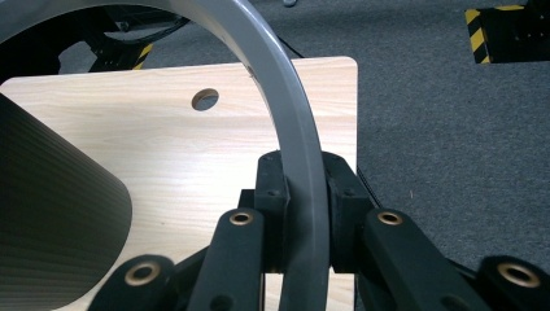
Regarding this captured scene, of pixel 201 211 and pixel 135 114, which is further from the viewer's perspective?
pixel 135 114

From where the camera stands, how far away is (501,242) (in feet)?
2.733

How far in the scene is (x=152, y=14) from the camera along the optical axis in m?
1.731

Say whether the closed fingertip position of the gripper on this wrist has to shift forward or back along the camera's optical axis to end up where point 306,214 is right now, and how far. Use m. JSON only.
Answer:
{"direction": "back", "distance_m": 0.031}

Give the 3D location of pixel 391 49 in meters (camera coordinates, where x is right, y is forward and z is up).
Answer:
(0.538, 1.292, 0.486)

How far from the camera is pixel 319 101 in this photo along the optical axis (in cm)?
42.7

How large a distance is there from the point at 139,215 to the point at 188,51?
4.701 ft

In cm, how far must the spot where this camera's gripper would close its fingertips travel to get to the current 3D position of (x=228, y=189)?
28.3

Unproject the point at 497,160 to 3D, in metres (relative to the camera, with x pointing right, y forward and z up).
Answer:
(0.756, 0.947, -0.017)

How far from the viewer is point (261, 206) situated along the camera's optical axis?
0.248 ft

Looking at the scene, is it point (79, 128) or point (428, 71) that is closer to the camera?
point (79, 128)

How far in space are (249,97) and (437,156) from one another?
0.829 meters

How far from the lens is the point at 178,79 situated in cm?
52.3

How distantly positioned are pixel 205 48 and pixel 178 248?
1457 millimetres

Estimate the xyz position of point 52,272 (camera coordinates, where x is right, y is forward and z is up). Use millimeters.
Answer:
(-234, 295, -124)

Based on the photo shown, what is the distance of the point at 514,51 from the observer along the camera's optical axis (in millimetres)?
1136

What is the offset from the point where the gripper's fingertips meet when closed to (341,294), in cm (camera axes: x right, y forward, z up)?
(6.2, 18.1, -14.0)

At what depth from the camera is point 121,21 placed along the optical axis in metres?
1.745

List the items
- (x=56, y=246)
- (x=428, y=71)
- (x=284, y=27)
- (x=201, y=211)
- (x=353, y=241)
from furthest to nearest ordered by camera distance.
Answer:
(x=284, y=27)
(x=428, y=71)
(x=201, y=211)
(x=56, y=246)
(x=353, y=241)

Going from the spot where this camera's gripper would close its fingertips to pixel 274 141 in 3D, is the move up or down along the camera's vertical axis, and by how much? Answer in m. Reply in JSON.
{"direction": "up", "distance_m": 0.026}

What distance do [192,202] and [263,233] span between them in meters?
0.341

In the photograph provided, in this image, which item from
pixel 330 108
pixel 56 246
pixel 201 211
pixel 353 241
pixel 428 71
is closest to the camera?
pixel 353 241

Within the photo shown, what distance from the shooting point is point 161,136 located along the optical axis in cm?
46.0

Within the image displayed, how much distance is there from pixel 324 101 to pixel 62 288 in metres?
0.406

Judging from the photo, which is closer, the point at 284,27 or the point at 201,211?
the point at 201,211

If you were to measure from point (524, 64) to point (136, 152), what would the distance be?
1419 mm

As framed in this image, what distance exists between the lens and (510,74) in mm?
1094
